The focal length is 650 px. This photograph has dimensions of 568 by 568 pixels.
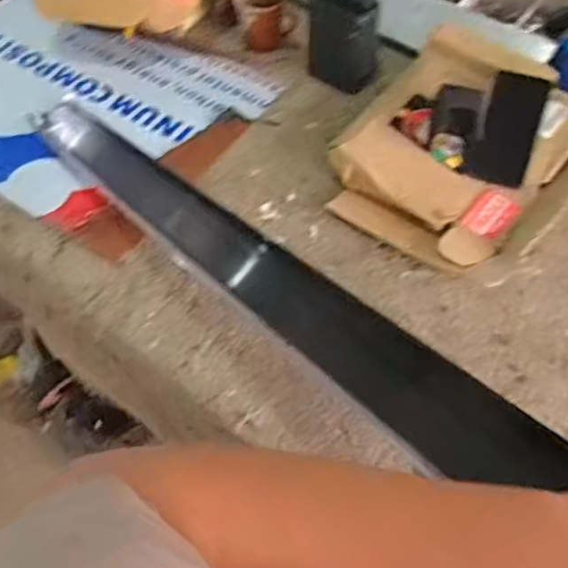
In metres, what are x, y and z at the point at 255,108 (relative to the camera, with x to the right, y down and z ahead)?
(-0.044, -0.264, 0.979)

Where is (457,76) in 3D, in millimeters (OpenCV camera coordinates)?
(245, -294, 927)

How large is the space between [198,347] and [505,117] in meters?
0.496

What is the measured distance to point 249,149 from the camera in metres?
0.949

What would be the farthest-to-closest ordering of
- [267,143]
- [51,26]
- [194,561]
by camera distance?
[51,26]
[267,143]
[194,561]

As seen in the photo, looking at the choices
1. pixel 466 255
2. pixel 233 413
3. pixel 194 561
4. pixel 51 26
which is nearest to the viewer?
pixel 194 561

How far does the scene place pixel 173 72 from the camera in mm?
1030

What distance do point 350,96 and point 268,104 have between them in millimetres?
123

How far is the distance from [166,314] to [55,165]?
11.68 inches

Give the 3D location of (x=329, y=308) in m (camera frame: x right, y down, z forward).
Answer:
(0.036, 0.020, 0.526)

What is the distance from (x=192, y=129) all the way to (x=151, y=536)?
0.780 metres

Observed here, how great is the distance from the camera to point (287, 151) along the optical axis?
94.3cm

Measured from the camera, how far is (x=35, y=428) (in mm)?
1449

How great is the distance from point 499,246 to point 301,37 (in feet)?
1.537

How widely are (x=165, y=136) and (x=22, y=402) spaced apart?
819mm

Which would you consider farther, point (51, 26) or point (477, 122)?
point (51, 26)

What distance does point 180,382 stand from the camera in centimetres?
75.4

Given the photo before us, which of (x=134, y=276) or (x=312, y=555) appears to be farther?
(x=134, y=276)

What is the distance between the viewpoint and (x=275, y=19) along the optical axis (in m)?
1.010

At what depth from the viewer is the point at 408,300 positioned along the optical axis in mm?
801

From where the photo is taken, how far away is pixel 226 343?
30.27 inches

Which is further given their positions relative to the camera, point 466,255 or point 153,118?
point 153,118

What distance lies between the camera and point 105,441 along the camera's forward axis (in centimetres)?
136.2
